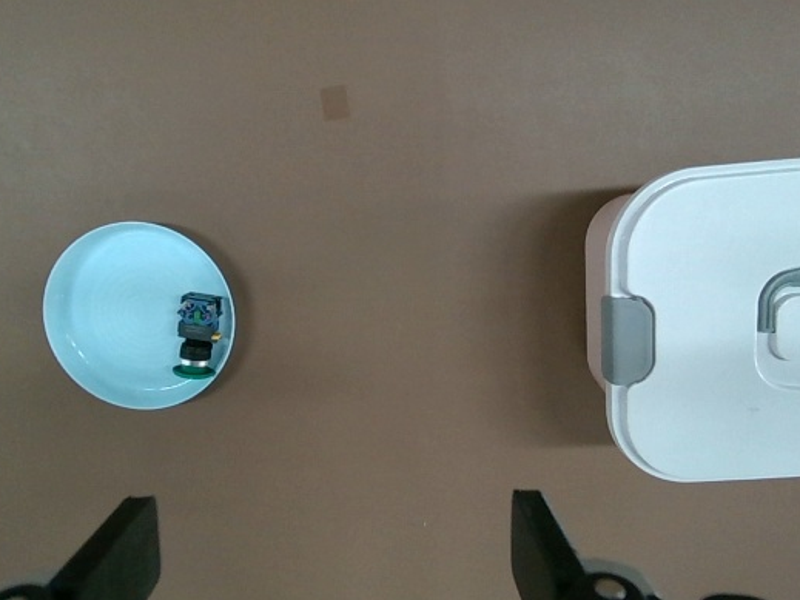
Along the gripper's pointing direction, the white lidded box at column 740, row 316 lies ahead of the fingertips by 26.4 centimetres.
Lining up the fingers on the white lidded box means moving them 27.2 centimetres right and 1.0 centimetres up.
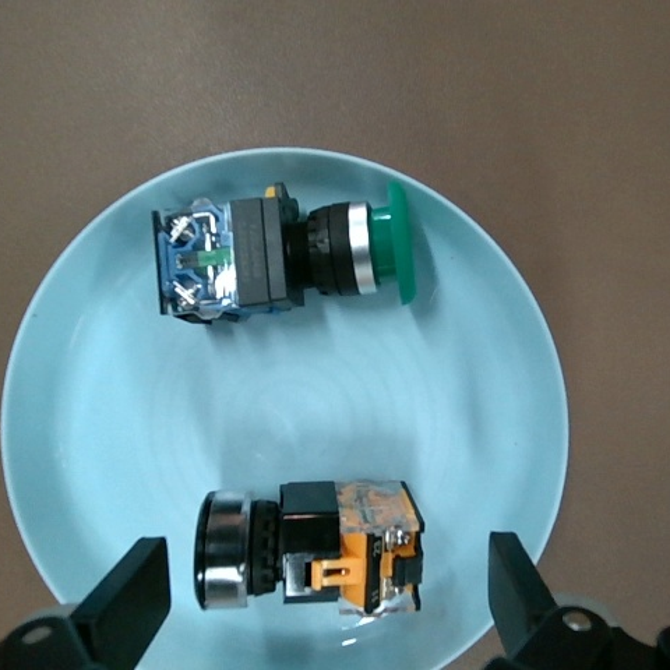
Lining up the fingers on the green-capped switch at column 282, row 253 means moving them 1.4 centimetres left and 8.8 centimetres up.
